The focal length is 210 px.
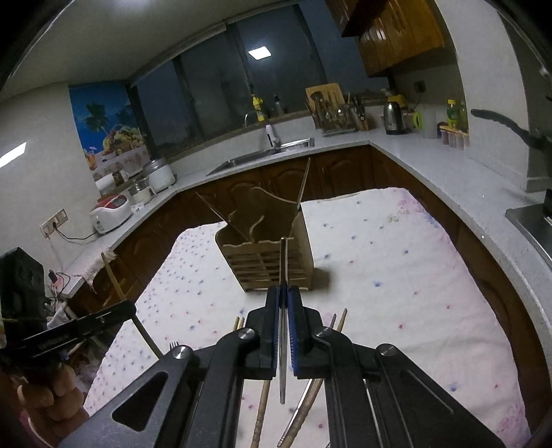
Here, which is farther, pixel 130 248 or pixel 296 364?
pixel 130 248

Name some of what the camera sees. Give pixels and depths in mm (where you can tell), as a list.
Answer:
- grey countertop (465, 182)
- thin metal chopstick (283, 269)
- kettle (393, 115): 1048 mm
- sink (261, 155)

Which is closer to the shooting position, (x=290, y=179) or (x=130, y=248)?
(x=130, y=248)

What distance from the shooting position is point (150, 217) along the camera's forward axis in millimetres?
1243

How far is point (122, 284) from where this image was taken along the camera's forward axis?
948 mm

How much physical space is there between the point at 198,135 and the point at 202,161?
342mm

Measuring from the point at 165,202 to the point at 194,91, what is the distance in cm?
129.6

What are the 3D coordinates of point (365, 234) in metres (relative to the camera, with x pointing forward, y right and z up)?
(0.471, 0.201, 0.004)

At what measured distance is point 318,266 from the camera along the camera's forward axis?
1.420ft

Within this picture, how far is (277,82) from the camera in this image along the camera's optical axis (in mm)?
1597

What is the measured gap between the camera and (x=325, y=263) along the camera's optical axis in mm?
434

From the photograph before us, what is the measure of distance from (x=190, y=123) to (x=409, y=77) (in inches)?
84.62

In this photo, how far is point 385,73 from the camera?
1.163 meters

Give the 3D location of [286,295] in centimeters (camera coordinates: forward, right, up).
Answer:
(12.0, 0.4, -3.4)

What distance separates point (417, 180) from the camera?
596 mm

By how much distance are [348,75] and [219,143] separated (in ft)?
4.531

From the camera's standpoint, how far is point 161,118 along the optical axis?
1862 millimetres
